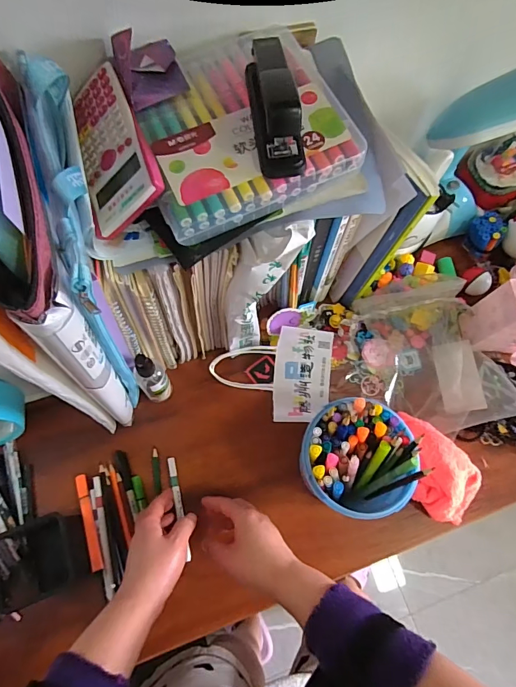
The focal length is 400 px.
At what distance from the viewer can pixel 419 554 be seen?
1.259 metres

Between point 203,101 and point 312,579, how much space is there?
1.544ft

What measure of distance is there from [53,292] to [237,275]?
0.192m

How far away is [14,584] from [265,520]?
33.0cm

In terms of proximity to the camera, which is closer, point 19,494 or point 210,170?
point 210,170

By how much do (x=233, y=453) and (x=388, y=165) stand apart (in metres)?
0.418

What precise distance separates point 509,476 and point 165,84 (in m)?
0.662

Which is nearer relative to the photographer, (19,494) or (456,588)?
(19,494)

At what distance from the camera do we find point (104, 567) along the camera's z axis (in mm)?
492

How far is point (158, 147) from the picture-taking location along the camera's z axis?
1.169ft

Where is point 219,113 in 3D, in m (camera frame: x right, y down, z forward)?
(-0.036, -0.214, 0.374)

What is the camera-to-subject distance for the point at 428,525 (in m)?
0.553

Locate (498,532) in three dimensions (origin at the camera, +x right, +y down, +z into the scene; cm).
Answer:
(74.6, 58.5, 124.5)

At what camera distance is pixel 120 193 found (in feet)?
1.150

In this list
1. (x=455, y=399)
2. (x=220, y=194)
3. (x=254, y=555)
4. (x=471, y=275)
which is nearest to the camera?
(x=220, y=194)

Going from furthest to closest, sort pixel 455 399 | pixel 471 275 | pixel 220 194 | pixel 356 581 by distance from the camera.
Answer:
1. pixel 356 581
2. pixel 471 275
3. pixel 455 399
4. pixel 220 194

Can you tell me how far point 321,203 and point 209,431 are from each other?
358 millimetres

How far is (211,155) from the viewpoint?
0.351 m

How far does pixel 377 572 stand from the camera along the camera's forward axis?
1.225 meters

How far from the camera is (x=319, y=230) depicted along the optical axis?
1.560ft

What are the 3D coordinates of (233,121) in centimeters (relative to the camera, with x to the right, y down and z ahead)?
(-2.3, -20.1, 36.3)

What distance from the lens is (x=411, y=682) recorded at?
302mm

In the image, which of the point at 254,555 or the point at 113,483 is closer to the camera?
the point at 254,555
